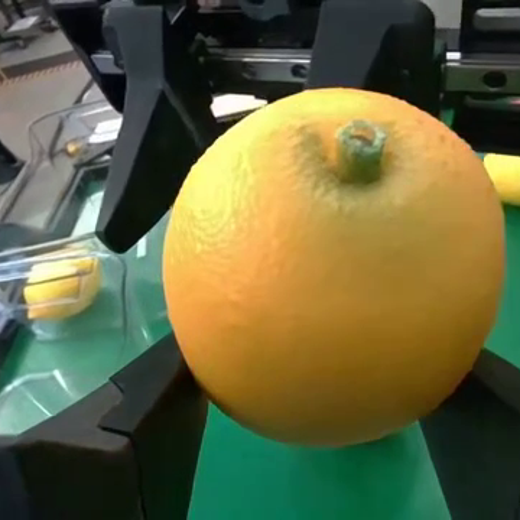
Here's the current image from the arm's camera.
Hey, how wide's the orange-yellow fruit located at (337, 237) in m? Just the number.
Answer: 0.051
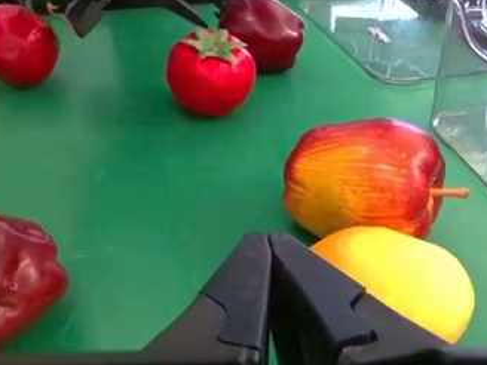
Hey, how wide's the red tomato located at (211, 66) in m? Just the number.
Answer: 0.068
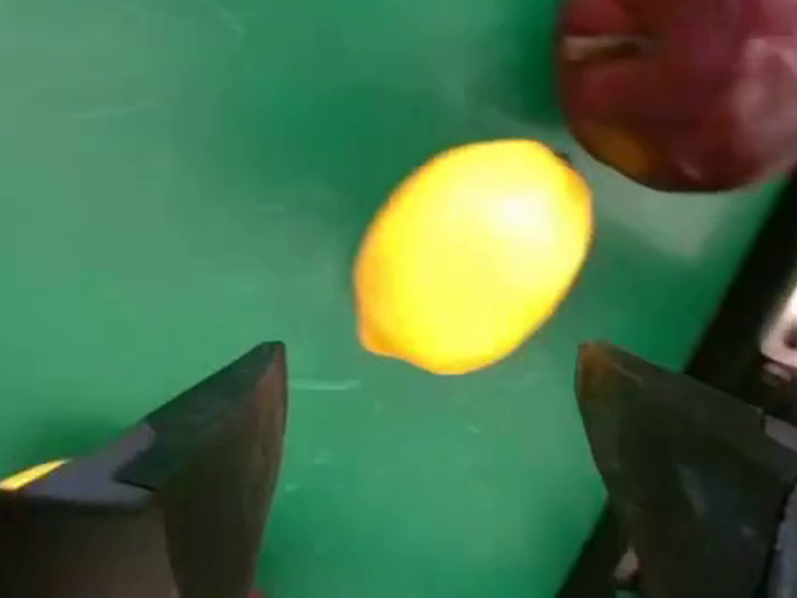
Hey, how wide's the lemon located at (475, 244) in m? Just the number.
Answer: 0.048
